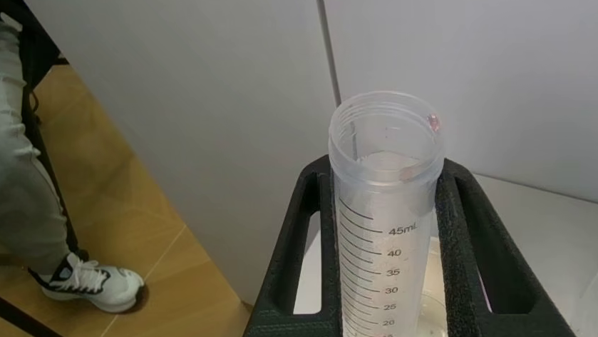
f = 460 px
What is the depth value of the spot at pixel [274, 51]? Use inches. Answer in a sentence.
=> Measured from the camera, the spot at pixel [274, 51] is 17.0in away.
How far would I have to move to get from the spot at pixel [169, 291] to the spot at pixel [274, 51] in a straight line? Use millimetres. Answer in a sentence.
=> In the real scene, the spot at pixel [169, 291] and the spot at pixel [274, 51] are separated by 1057mm, point to point.
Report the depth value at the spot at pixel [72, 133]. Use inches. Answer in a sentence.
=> In camera coordinates, the spot at pixel [72, 133] has a depth of 75.5in.
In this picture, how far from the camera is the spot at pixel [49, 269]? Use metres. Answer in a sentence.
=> The estimated depth of the spot at pixel [49, 269] from the camera is 1.258m.
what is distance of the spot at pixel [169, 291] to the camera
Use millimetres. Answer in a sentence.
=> From the lens, the spot at pixel [169, 291] is about 1324mm away.
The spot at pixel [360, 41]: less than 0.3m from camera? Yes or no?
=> no
